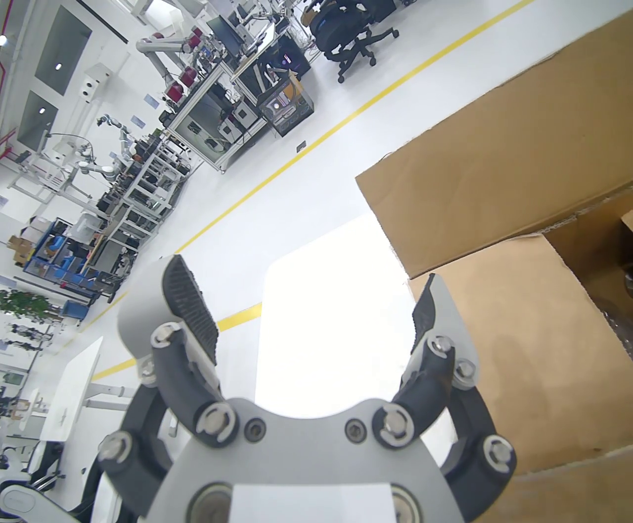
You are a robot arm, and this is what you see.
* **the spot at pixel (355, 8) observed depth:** 2.14 m
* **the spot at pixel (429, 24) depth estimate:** 1.99 m
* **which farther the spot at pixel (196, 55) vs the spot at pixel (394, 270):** The spot at pixel (196, 55)
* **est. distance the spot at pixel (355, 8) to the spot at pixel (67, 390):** 3.98 m
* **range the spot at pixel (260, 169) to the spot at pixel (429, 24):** 2.13 m
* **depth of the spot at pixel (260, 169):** 2.70 m
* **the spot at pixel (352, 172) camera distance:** 1.68 m
